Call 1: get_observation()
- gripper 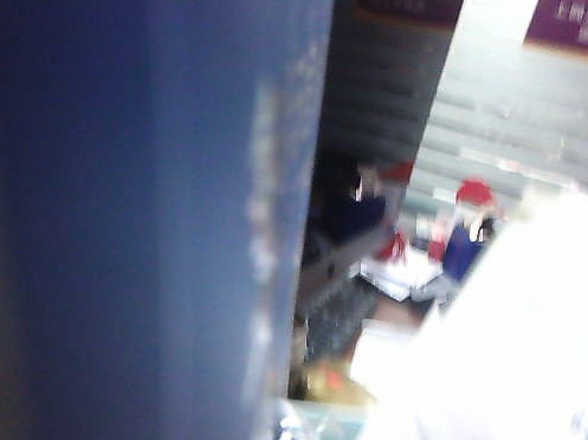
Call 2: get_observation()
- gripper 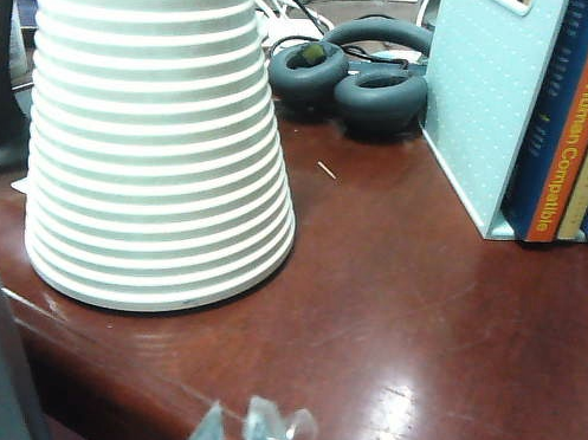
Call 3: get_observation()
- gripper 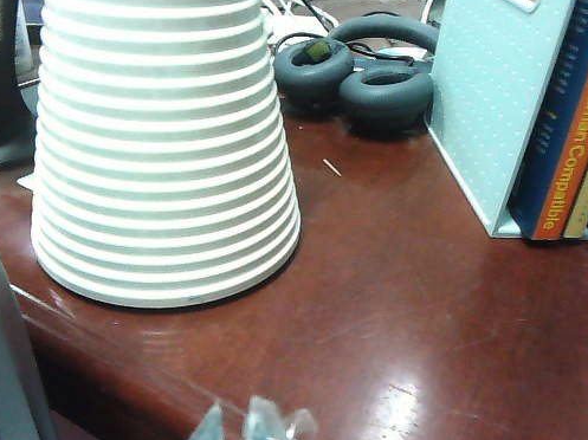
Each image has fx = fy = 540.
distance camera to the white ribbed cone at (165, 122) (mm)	262
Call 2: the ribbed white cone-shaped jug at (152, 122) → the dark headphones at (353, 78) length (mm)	285
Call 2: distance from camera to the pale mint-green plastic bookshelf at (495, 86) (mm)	374
